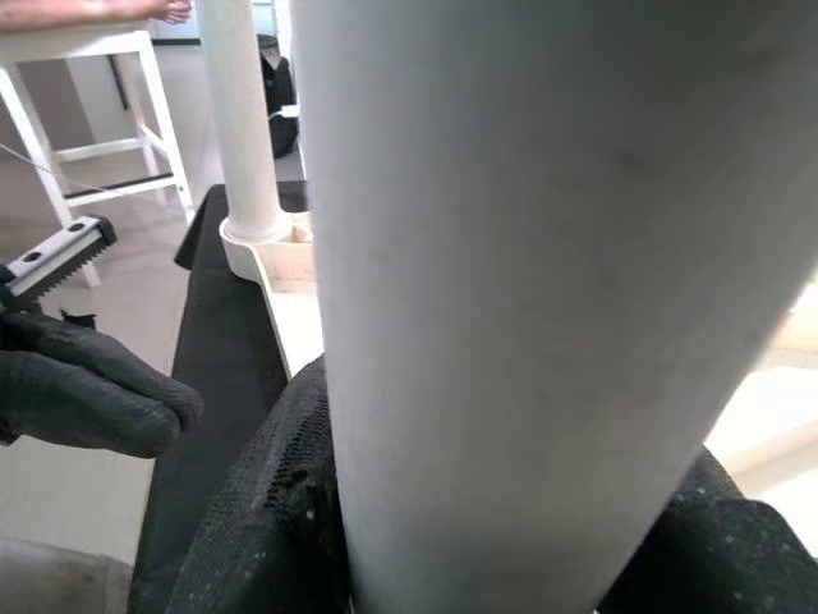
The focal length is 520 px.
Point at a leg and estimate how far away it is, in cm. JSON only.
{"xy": [550, 257], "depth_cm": 4.5}
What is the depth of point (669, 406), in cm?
5.3
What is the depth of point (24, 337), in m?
0.188
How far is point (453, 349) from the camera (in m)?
0.051
